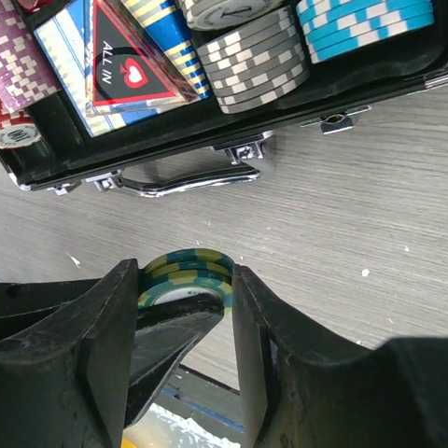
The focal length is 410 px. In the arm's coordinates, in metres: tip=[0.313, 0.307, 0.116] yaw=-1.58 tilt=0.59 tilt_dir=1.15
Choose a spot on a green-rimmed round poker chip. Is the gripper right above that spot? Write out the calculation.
Green-rimmed round poker chip: pixel (183, 284)
Going straight down, the gripper lands at: (278, 168)
Error right in the picture: about 0.002 m
Error up in the picture: about -0.001 m
Picture right, in the arm's axes = (cos(yaw), sin(yaw)) = (cos(-1.58), sin(-1.58)) = (-0.009, -1.000)
Picture up, in the arm's axes = (-sin(yaw), cos(yaw)) = (1.000, -0.009)
Move = error right * picture right + error up * picture up = 0.002 * (-0.009, -1.000) + (-0.001) * (1.000, -0.009) = (-0.001, -0.002) m
Target = tip + move = (0.313, 0.307) + (-0.001, -0.002) = (0.312, 0.305) m
Length of the move = sqrt((-0.001)^2 + (-0.002)^2) = 0.002 m
Lined up (within 0.02 m)? 0.002 < 0.02, so yes
